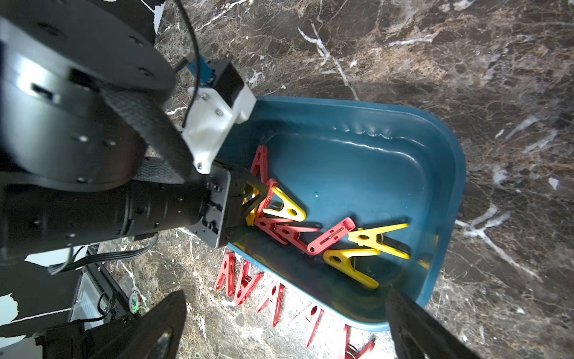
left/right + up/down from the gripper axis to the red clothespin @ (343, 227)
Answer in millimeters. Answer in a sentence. In the gripper frame, pointing the fingers straight at the red clothespin @ (343, 227) calls for a shift of 62 millimeters to the right and 46 millimeters down.
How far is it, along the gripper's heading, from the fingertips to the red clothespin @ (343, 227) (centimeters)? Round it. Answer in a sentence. The gripper's remaining advance to be level with the red clothespin @ (343, 227) is 11 centimeters.
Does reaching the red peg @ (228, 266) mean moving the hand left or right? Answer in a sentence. In the photo, the red peg @ (228, 266) is found to the left of the gripper.
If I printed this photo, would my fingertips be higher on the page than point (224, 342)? Yes.
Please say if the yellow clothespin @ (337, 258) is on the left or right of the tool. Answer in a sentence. Compared with the jaws, the yellow clothespin @ (337, 258) is off to the right.
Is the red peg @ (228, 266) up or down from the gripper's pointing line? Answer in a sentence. In gripper coordinates, the vertical direction toward the red peg @ (228, 266) is down.
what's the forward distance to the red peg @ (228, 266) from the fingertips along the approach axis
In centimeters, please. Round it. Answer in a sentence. The forward distance from the fingertips along the gripper's axis to the red peg @ (228, 266) is 15 centimeters.
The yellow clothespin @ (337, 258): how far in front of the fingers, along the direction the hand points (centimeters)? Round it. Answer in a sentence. The gripper's remaining advance to be level with the yellow clothespin @ (337, 258) is 10 centimeters.
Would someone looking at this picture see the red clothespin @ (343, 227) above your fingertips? Yes.
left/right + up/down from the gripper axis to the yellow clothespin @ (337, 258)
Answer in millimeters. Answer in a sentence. To line the gripper up with the yellow clothespin @ (337, 258) in its own frame, it should move 58 millimeters to the right and 78 millimeters down.
